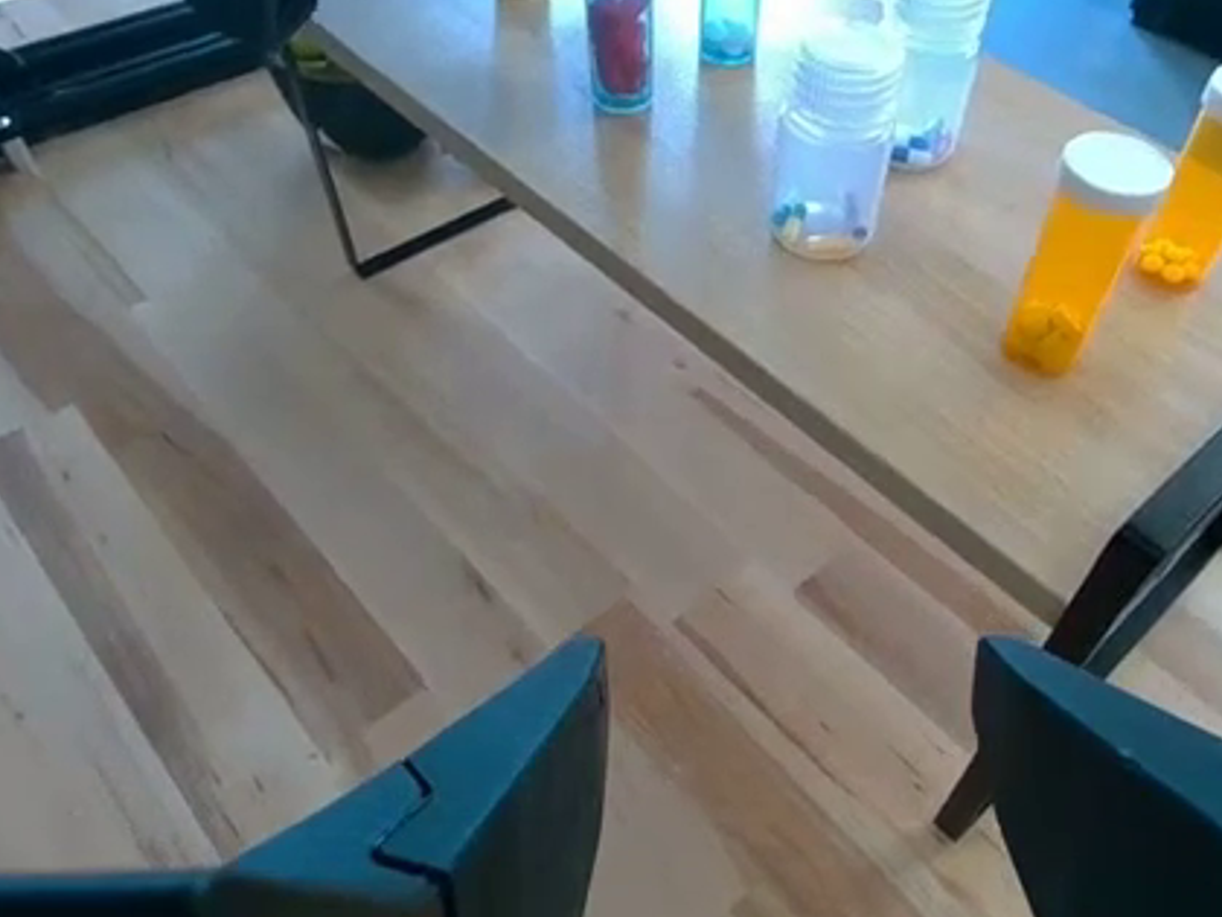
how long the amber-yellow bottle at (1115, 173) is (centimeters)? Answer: 6.4 centimeters
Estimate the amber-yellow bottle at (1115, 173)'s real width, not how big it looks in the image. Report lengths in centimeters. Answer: 2.2 centimeters
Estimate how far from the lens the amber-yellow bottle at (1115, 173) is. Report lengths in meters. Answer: 0.225 meters
